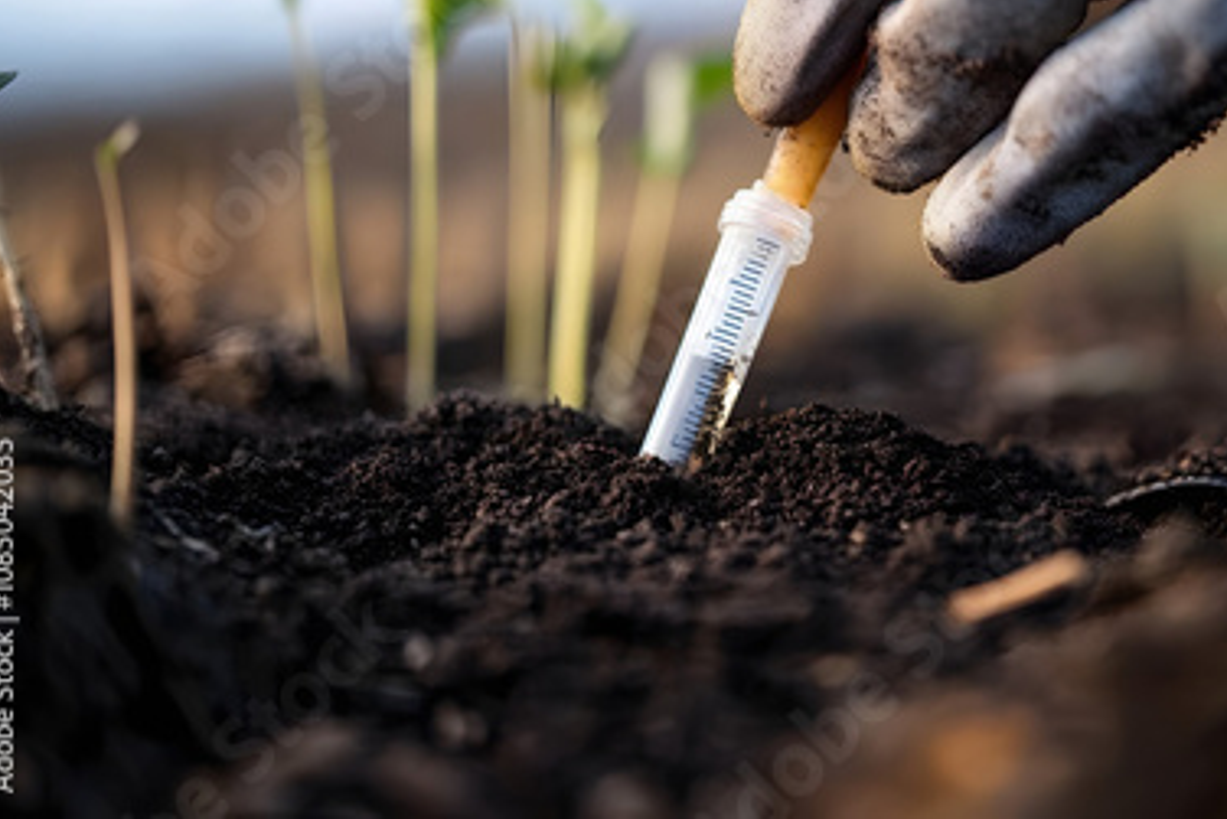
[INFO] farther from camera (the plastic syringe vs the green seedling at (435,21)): The green seedling
